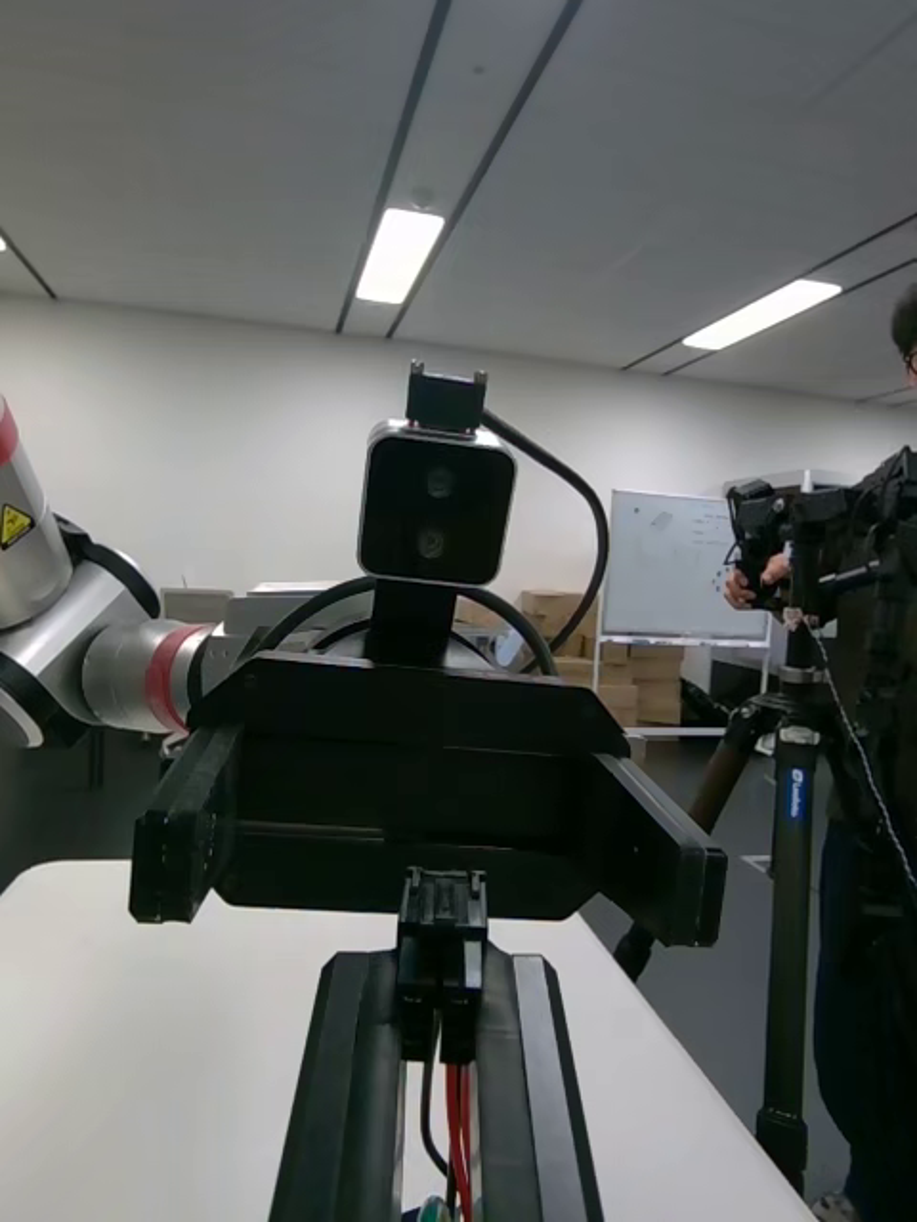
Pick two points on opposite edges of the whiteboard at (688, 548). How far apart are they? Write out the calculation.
Actual size ~ 93.8 cm
Edges: (683, 636), (692, 496)
Size in the image = sqrt((692 - 683)**2 + (636 - 496)**2) = 140 px
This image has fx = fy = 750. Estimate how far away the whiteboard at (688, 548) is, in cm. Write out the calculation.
Distance = focal length * actual size / size in the image = 750 * 93.8 / 140 = 502.5 cm
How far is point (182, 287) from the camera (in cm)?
484.3
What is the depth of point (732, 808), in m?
4.118
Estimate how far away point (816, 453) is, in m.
6.506
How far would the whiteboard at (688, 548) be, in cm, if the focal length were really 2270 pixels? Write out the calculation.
Distance = focal length * actual size / size in the image = 2270 * 93.8 / 140 = 1520.9 cm
